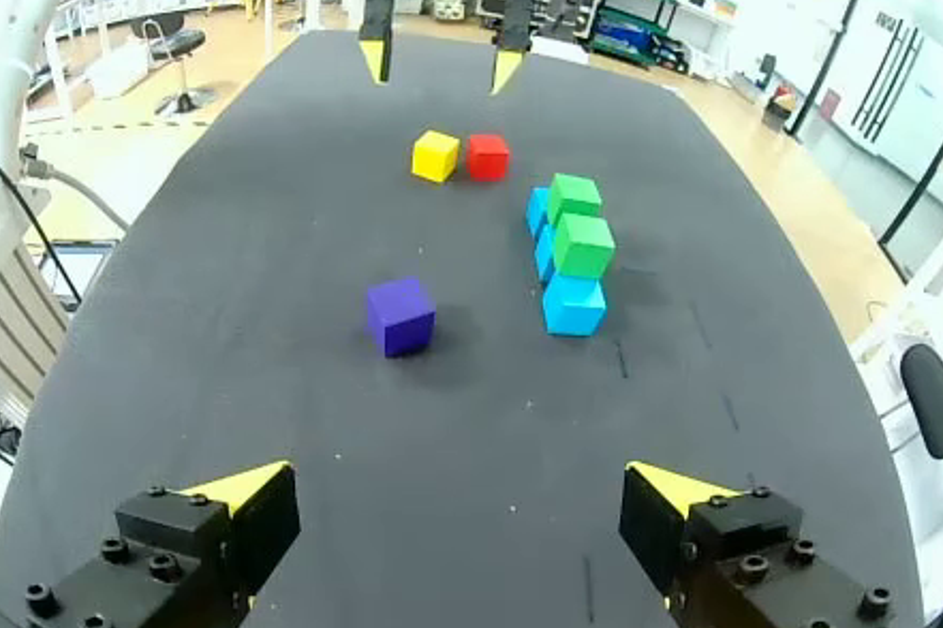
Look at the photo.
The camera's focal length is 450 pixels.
Q: Suppose a radar at the camera lens pinged once. Would the echo off the purple cube @ (403, 310) arrive before the echo off the yellow cube @ (435, 150)? Answer in JSON.
A: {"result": "yes"}
Q: If objects are stored in an array ordered by image column, with index 0 at the left, which gets index 0: the green cube @ (582, 242) or the yellow cube @ (435, 150)? Answer in JSON.
A: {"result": "the yellow cube"}
Q: If the green cube @ (582, 242) rolls and bumps the purple cube @ (403, 310), does the purple cube @ (403, 310) get pushed left or right as the camera sees it? Answer in JSON.
A: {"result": "left"}
Q: Would the yellow cube @ (435, 150) have a smaller row number than the purple cube @ (403, 310) in an image array where row 0 is the top? Answer in JSON.
A: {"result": "yes"}
Q: If the only one of the purple cube @ (403, 310) and the yellow cube @ (435, 150) left unmoved is the one nearest the lens, is the yellow cube @ (435, 150) left unmoved? Answer in JSON.
A: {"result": "no"}
Q: Working up from the photo's lower edge, would the purple cube @ (403, 310) be met sooner than the yellow cube @ (435, 150)? Answer in JSON.
A: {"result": "yes"}
